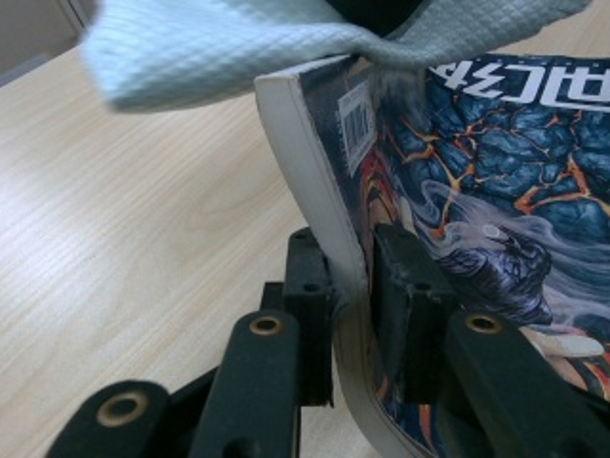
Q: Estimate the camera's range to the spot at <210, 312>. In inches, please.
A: 7
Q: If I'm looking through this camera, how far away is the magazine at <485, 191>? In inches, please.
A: 8
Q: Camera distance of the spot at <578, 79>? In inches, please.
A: 9
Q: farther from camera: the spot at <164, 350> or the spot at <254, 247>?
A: spot at <254, 247>
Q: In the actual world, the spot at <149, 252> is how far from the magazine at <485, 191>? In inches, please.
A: 7
